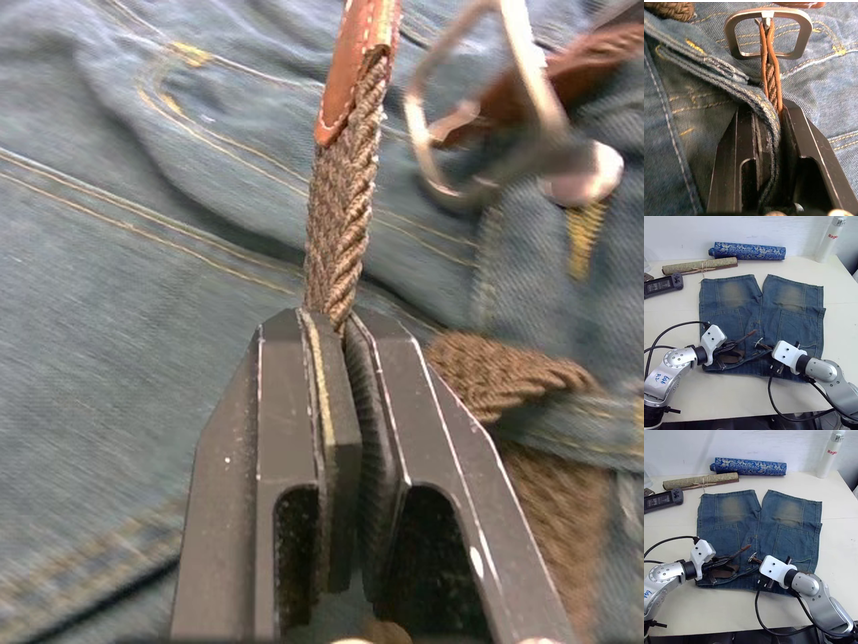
estimated 3D distance, point (440,177) to the braided belt seen at (341,202) (m): 0.079
nearer of point (101,463) and the braided belt seen at (341,202): braided belt seen at (341,202)
camera-nearest of point (360,181) and point (440,177): point (360,181)
distance from point (198,161) to point (101,463) (m): 0.093
